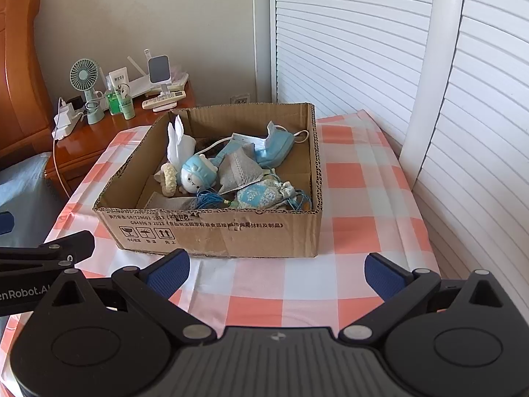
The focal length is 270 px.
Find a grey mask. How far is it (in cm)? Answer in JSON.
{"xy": [238, 171], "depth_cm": 34.6}
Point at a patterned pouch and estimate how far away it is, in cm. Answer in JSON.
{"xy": [264, 195], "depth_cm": 31.8}
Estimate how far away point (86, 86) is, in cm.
65.5
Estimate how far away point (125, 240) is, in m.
0.295
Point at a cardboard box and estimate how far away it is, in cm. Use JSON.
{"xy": [222, 232], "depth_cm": 26.9}
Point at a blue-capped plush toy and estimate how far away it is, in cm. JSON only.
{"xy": [198, 176], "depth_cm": 33.3}
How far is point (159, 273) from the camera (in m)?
0.099
